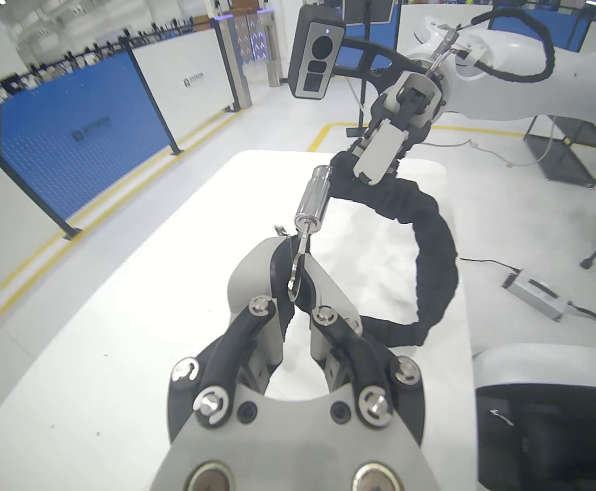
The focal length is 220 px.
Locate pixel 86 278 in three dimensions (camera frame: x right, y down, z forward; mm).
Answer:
(-1489, 191, 1544)

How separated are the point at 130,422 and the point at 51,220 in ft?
8.298

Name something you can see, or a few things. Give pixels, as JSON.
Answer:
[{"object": "shiny silver cylinder", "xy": [314, 200]}, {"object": "small metal key", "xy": [291, 286]}, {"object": "cord", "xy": [581, 309]}]

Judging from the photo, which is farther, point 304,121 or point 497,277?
point 304,121

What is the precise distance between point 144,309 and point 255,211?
271 millimetres

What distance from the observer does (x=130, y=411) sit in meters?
0.256

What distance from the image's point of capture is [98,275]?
5.075ft

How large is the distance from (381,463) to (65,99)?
278.3cm

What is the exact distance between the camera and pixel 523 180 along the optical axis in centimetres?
145.6

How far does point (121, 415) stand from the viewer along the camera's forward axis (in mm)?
254

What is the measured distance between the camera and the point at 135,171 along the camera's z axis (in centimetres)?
248.2

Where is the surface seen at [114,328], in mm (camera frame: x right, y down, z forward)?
(-277, 120, 335)

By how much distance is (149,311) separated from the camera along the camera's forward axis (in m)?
0.346

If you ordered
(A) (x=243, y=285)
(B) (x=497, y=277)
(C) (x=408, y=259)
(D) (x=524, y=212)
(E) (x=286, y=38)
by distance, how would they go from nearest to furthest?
1. (A) (x=243, y=285)
2. (C) (x=408, y=259)
3. (B) (x=497, y=277)
4. (D) (x=524, y=212)
5. (E) (x=286, y=38)

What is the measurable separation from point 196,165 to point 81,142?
994mm

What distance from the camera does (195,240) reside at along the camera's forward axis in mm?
441

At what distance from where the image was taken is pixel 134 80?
6.717 ft

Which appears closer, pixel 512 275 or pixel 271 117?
pixel 512 275
